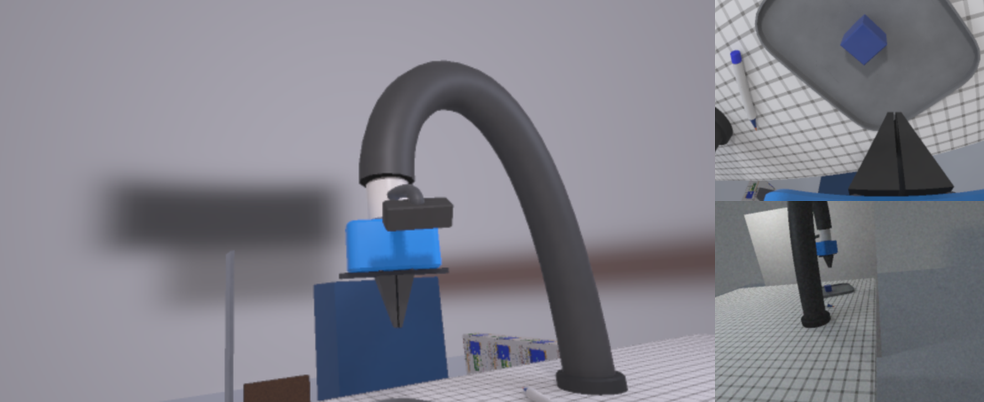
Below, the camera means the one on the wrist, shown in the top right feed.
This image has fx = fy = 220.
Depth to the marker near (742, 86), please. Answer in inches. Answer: 10.4
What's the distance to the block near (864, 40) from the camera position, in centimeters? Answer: 18.5
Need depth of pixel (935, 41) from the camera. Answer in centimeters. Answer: 20.7
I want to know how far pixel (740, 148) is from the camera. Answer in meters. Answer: 0.378
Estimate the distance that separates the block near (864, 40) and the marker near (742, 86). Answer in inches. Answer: 7.0
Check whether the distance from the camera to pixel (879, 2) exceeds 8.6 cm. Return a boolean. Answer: true
